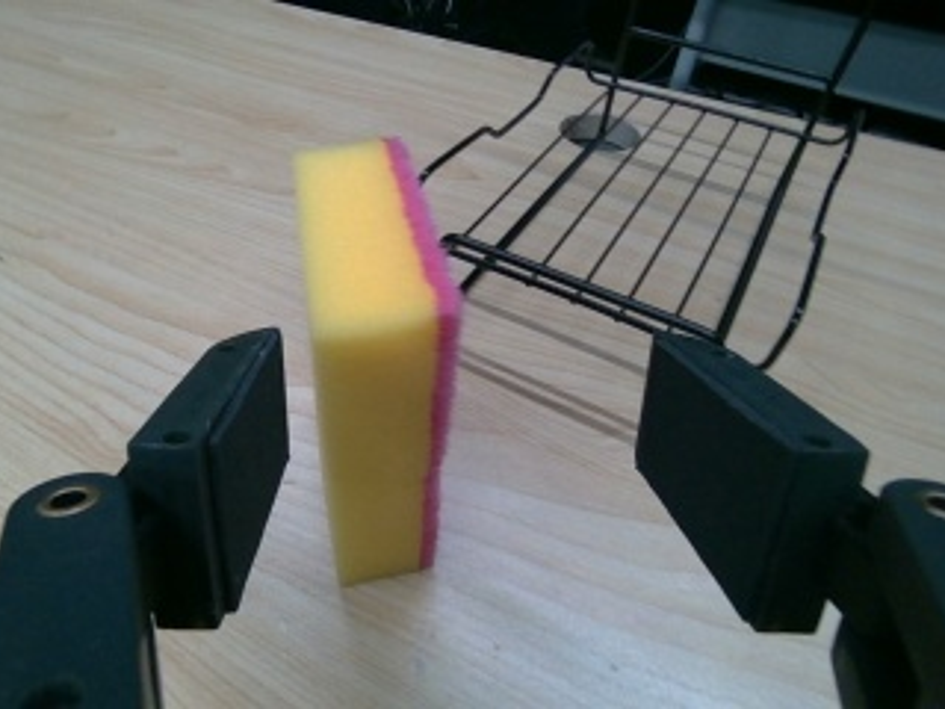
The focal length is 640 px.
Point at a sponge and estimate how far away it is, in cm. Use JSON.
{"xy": [385, 296], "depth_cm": 12.5}
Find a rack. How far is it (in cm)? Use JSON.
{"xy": [627, 223], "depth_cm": 33.3}
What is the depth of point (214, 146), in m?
0.38
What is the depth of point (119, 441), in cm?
23.2
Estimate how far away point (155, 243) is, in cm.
31.4
